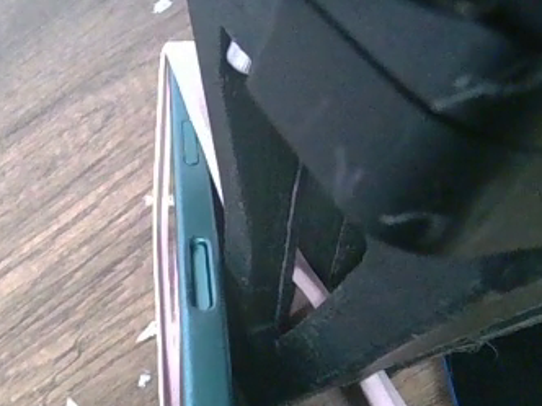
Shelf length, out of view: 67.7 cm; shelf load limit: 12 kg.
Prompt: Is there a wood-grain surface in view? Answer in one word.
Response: Yes

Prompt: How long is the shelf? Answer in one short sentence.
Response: The shelf is 67.7 cm long.

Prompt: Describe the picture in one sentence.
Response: A black gripper part is close to the camera beside a dark teal, phone-like object with a pale pinkish-white object next to it, over a brown wood-grain surface with small white scraps.

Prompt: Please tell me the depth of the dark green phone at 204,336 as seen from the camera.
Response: Depth: 9.9 centimeters.

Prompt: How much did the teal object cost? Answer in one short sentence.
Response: I can't tell its price from the photo.

